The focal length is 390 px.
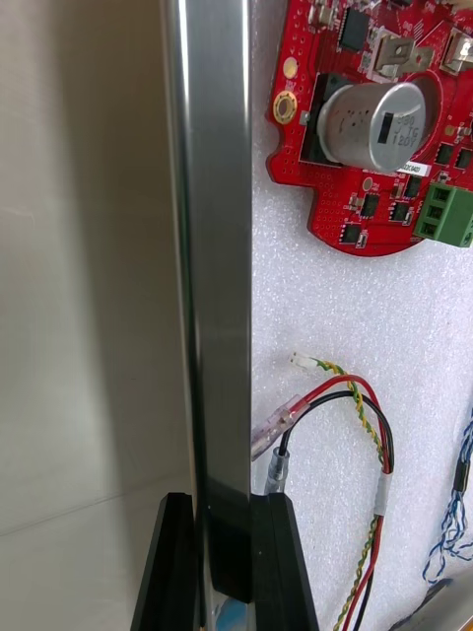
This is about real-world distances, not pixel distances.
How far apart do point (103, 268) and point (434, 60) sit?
12.7 centimetres

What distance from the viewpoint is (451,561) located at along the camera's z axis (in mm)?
295

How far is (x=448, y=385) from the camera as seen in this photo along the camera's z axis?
20.9cm

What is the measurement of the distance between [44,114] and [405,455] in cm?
22.3

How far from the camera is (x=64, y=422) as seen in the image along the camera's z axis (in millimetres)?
112

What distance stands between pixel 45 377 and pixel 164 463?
5.2 cm

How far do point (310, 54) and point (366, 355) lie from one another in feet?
0.379

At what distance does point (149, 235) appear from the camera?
0.351ft

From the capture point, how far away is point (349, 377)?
166 millimetres

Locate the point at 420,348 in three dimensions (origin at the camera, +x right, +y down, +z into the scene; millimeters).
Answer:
(92, 16, 186)

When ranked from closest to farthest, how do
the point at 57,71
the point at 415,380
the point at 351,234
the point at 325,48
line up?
1. the point at 57,71
2. the point at 325,48
3. the point at 351,234
4. the point at 415,380

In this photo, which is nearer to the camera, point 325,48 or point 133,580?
point 325,48

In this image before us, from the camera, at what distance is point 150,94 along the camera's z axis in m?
0.096

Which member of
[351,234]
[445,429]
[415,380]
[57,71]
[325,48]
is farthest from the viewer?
[445,429]

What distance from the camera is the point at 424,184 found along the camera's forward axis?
146 mm

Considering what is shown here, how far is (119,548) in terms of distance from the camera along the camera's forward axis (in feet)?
0.449

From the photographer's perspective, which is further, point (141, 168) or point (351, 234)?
point (351, 234)

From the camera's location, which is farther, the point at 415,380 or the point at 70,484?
the point at 415,380

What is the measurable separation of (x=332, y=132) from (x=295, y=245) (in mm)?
36

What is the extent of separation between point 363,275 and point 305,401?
0.055 meters

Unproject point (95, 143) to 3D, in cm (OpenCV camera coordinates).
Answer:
(-3.2, -4.2, 9.3)

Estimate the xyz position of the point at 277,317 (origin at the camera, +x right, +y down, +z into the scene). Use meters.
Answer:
(0.018, 0.001, 0.140)

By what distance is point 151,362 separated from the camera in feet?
0.392
